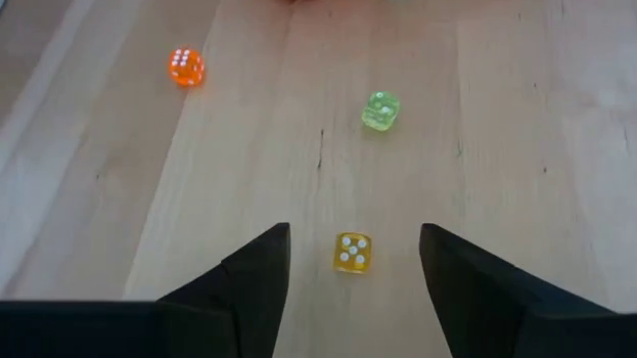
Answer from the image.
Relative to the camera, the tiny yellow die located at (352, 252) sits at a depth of 14 cm.
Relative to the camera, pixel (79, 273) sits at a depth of 15 cm.
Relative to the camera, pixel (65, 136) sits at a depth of 17 cm.
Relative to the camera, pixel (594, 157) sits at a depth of 16 cm.
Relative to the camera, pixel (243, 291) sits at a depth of 6 cm.
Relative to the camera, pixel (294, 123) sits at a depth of 17 cm.
